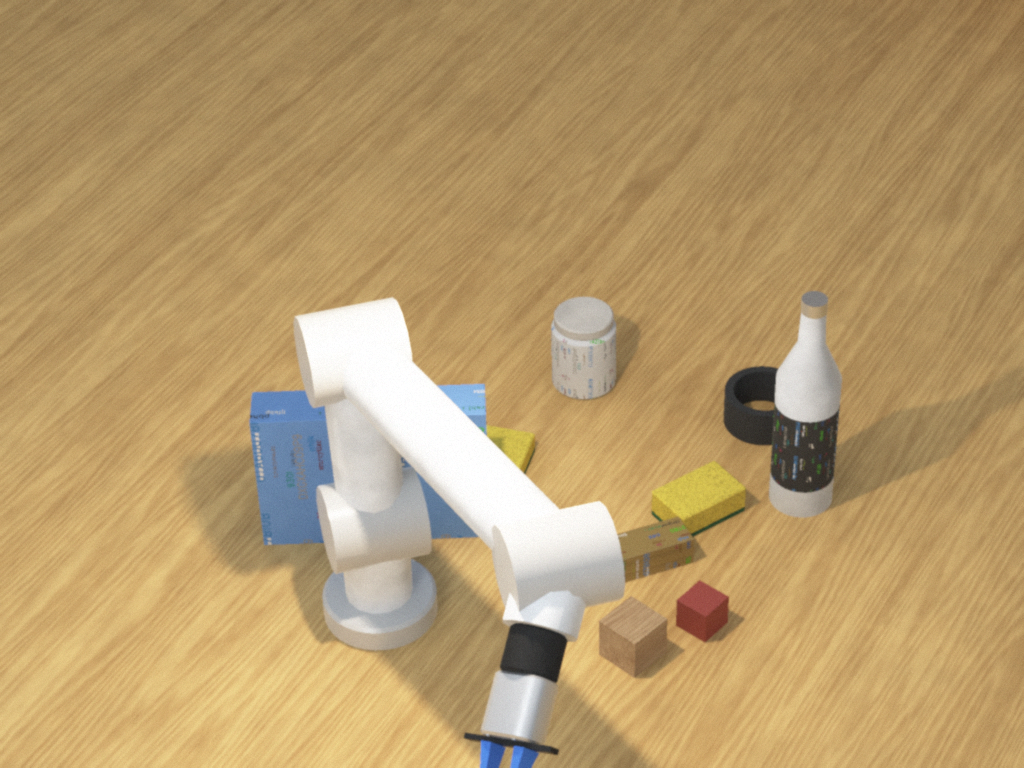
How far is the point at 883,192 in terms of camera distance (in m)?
3.374

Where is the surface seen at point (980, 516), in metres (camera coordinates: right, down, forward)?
(0.561, 0.159, 2.850)

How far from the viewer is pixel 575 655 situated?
2688mm

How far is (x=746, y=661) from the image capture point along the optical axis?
2675 millimetres

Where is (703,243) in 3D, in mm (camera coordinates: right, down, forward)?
(265, -194, 3290)

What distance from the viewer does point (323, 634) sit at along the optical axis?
2722mm

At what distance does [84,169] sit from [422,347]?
0.663 metres

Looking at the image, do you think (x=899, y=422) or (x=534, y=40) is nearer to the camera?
(x=899, y=422)

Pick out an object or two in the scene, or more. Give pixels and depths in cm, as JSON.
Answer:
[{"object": "sponge", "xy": [700, 498], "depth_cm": 282.9}, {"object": "jar", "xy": [583, 348], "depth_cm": 297.5}]

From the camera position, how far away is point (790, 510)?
2853mm

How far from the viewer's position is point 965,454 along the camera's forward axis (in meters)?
2.937

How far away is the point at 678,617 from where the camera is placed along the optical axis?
2708 mm

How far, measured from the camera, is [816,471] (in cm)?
281.1

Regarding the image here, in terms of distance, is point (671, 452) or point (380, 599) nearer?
point (380, 599)

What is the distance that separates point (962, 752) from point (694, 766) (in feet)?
0.950

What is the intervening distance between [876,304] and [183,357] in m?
0.921

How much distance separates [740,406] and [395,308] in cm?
58.8

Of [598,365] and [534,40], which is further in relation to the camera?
[534,40]
